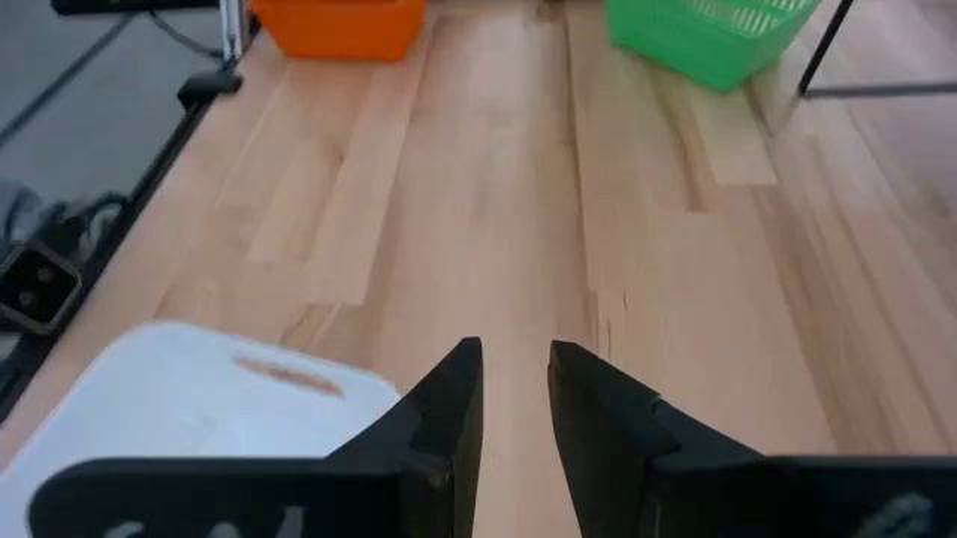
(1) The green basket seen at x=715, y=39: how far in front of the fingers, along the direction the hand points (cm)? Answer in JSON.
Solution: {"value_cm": 32.1}
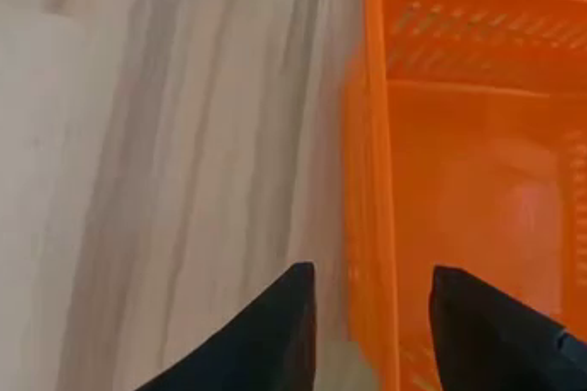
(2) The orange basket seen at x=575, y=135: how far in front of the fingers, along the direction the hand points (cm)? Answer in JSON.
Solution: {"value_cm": 27.2}
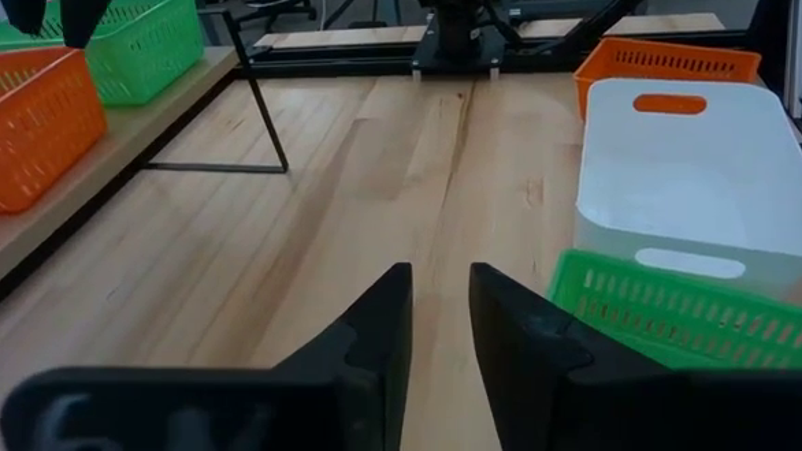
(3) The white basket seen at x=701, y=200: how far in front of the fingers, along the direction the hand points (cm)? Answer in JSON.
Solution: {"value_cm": 27.3}
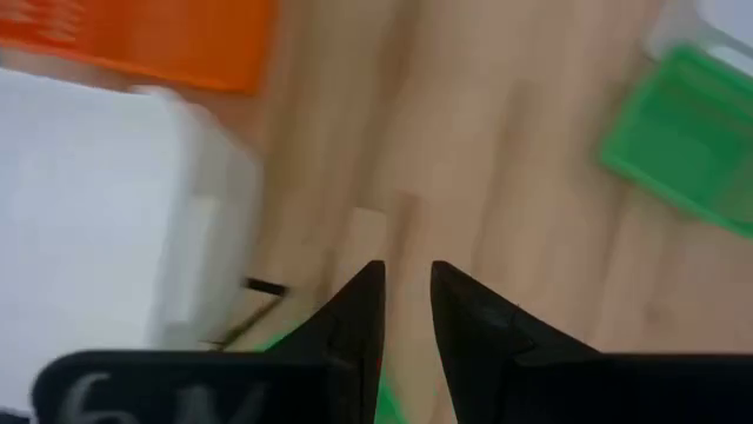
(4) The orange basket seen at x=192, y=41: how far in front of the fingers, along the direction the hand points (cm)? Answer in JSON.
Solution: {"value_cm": 33.1}
